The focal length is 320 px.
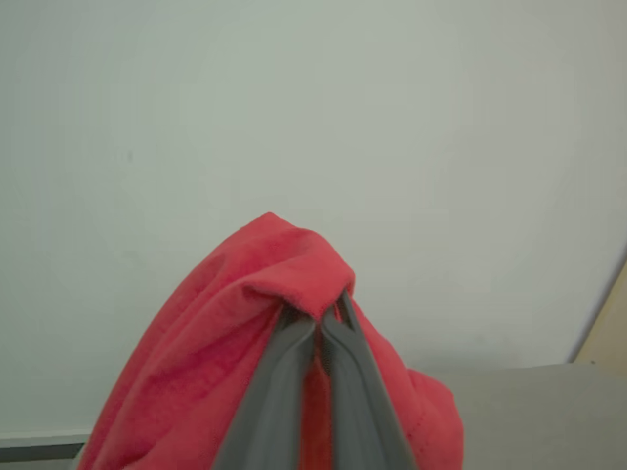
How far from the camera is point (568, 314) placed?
83.9cm

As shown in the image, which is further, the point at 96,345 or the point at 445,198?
the point at 445,198

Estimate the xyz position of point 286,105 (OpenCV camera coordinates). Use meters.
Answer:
(-0.042, -0.199, 0.509)

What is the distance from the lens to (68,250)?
47.8 centimetres

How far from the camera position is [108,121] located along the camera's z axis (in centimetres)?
45.2

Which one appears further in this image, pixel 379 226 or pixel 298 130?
pixel 379 226

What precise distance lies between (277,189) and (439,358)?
563 mm

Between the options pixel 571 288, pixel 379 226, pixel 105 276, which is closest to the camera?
pixel 105 276

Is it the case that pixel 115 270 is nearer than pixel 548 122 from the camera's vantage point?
Yes

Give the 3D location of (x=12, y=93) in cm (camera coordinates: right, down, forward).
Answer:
(-38.8, -18.3, 41.4)

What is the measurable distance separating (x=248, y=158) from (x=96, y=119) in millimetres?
208

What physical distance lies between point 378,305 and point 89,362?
53.5 cm

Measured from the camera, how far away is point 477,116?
59.8 centimetres

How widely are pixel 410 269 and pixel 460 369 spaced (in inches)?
13.42

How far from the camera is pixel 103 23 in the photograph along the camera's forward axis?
423 millimetres

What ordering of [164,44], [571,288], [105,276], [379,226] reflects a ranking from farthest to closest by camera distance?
[571,288] → [379,226] → [105,276] → [164,44]

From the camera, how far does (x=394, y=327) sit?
0.678 meters

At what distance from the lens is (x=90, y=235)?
48.1cm

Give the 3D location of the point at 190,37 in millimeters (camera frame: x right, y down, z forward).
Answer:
(-168, -269, 453)

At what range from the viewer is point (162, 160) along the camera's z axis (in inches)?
18.99

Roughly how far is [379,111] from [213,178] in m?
0.294

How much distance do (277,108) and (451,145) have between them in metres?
0.329

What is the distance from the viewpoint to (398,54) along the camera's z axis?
0.532 metres
